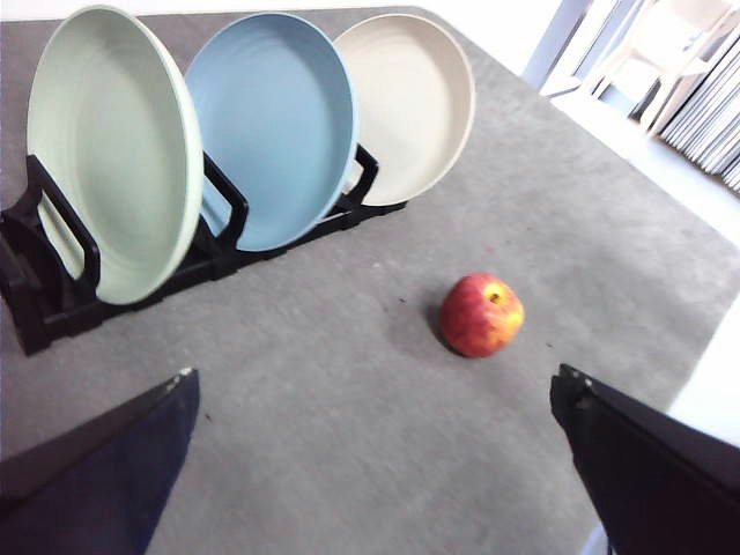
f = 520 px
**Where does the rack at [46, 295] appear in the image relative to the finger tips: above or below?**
In the image, the rack at [46, 295] is above the finger tips.

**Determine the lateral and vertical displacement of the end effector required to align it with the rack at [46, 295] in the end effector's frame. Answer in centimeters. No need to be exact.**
It's 24cm left and 7cm down.

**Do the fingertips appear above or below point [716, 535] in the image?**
The fingertips appear above point [716, 535] in the image.

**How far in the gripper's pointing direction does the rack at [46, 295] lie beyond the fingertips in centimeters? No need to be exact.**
Around 24cm forward.

